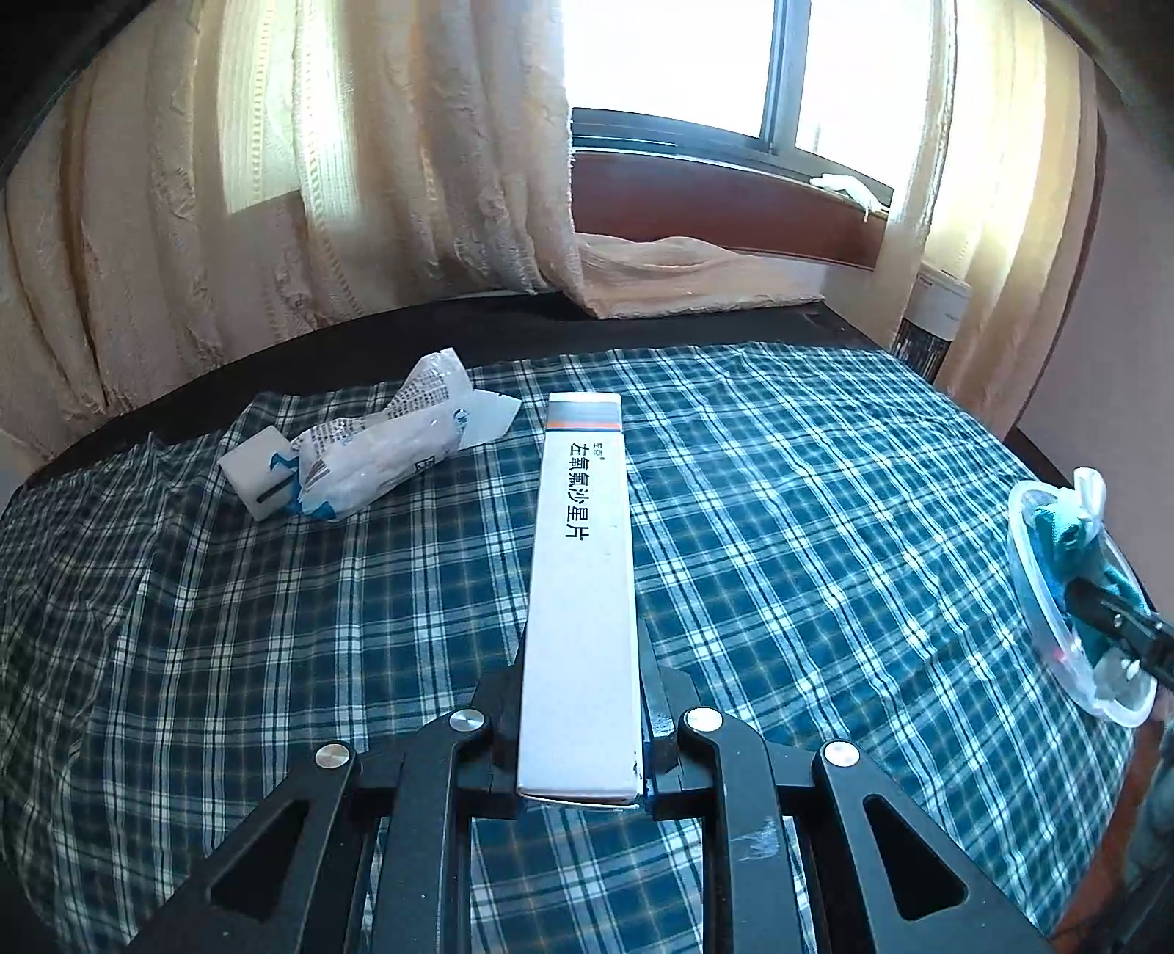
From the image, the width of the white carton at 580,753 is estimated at 1.9 cm.
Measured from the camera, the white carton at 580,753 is 6.6 cm away.
